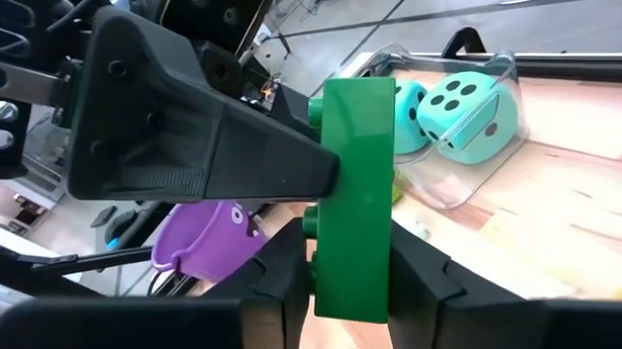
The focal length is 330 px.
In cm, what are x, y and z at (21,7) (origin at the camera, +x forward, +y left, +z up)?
(9.9, 8.8, 5.1)

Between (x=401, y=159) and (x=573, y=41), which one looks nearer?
(x=401, y=159)

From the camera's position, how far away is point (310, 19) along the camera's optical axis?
4654 mm

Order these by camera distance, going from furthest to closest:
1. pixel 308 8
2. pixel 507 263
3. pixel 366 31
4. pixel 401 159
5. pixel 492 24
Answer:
pixel 308 8 → pixel 366 31 → pixel 492 24 → pixel 401 159 → pixel 507 263

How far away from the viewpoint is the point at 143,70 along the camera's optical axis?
3.97 inches

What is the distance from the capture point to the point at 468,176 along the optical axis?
396mm

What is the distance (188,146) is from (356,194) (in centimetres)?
5.2

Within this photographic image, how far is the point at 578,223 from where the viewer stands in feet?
0.971

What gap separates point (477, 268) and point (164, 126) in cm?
32.7

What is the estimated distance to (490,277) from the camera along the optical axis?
1.030 feet

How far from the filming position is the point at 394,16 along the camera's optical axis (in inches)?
119.24

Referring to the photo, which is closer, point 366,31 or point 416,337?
point 416,337

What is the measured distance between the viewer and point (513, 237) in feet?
1.064

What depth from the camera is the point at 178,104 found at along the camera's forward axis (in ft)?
0.333

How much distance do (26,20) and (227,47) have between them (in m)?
0.083

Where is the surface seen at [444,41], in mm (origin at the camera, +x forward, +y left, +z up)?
(2246, -911, 909)

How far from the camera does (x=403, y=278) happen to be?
0.251ft

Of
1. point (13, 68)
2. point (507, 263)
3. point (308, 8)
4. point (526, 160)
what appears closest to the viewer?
point (13, 68)

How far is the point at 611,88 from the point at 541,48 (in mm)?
1667

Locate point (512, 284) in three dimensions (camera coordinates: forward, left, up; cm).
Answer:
(29.9, -18.4, -10.1)

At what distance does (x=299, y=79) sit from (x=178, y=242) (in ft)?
10.420

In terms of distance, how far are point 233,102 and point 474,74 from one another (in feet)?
1.198

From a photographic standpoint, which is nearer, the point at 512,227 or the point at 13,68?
the point at 13,68
